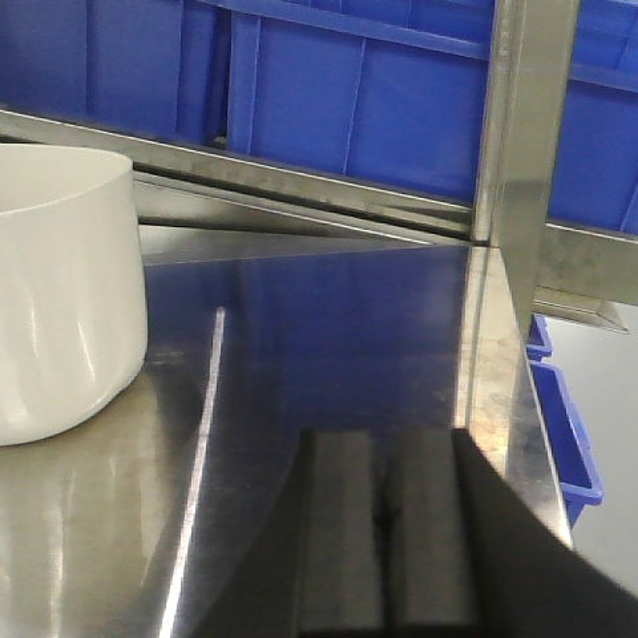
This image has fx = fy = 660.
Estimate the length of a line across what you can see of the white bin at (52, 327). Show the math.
Real size ≈ 16.1 cm
Edges: (52, 146), (52, 435)
Size in the image = 435 - 146 = 289 px
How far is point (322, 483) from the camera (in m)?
0.094
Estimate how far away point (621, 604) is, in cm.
6.7
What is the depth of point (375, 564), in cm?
8.0
